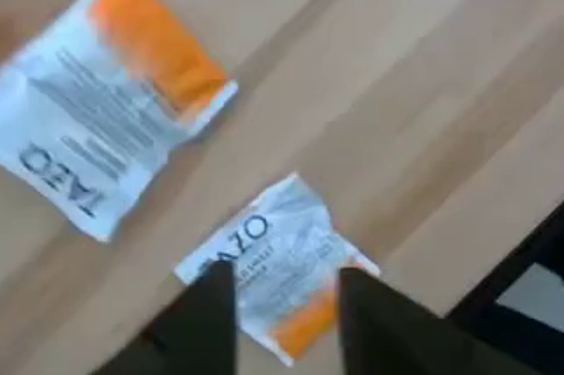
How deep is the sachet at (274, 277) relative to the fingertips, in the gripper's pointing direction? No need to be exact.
13 centimeters
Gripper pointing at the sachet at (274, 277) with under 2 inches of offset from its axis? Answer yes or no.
No
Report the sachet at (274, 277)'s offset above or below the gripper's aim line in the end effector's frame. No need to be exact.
7 centimeters down
